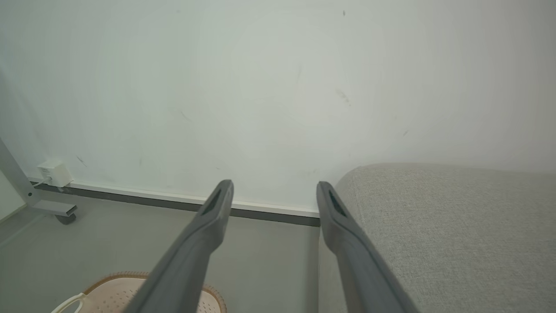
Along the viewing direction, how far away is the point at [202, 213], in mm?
I'd say 86 millimetres.

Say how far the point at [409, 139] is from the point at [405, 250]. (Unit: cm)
About 36.7 centimetres, straight-line.

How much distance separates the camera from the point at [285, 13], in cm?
It's roughly 42.5 centimetres from the lens.

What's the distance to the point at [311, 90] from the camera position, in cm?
49.6 centimetres, roughly.

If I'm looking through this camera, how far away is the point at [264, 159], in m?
Roughly 0.621 metres.

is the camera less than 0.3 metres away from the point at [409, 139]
No

